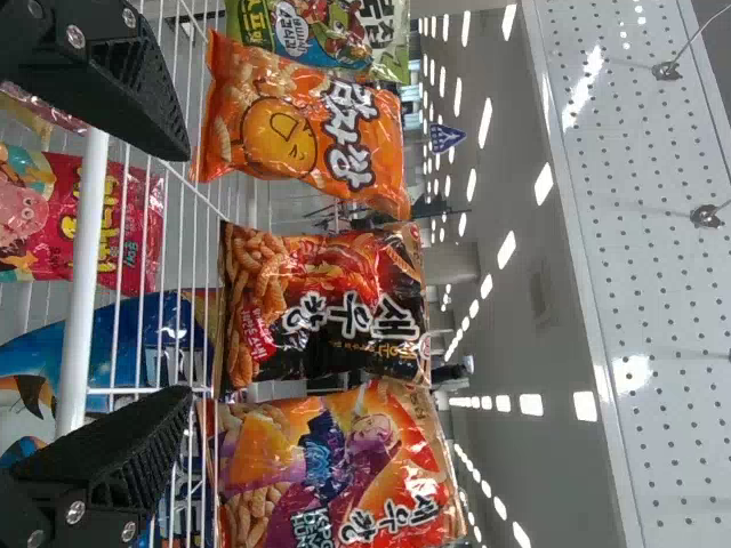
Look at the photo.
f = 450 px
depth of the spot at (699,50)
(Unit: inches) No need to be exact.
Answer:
I'd say 20in.
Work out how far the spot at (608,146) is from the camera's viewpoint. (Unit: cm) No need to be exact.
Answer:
It's roughly 49cm from the lens.
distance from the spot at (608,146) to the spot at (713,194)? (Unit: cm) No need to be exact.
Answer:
It comes to 12cm.
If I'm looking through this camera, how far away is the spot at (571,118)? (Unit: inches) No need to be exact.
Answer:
It's 20in away.
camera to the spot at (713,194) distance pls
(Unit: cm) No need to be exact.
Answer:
I'd say 47cm.
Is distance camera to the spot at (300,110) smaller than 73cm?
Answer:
yes
